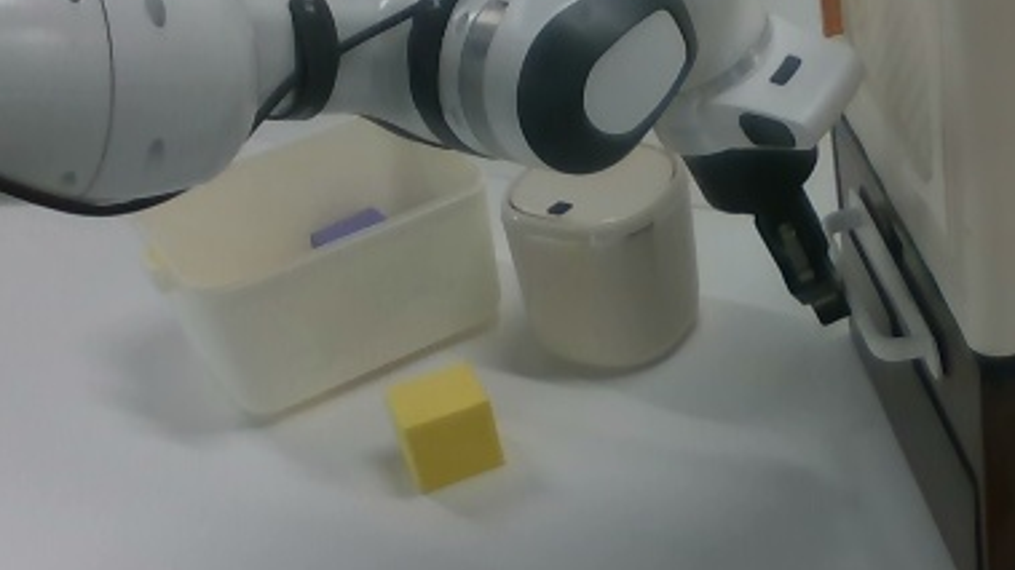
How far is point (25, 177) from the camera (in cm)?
60.9
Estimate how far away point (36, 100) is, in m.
0.593
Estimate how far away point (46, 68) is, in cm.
59.3
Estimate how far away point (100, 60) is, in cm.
60.6
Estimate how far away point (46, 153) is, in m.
0.606
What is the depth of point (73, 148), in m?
0.611
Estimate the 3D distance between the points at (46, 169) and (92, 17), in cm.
6.0
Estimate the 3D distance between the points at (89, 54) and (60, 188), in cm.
5.6
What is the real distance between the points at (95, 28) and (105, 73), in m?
0.017
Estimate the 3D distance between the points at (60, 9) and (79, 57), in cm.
1.9
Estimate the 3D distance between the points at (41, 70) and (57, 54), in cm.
0.9
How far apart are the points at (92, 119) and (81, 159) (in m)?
0.017
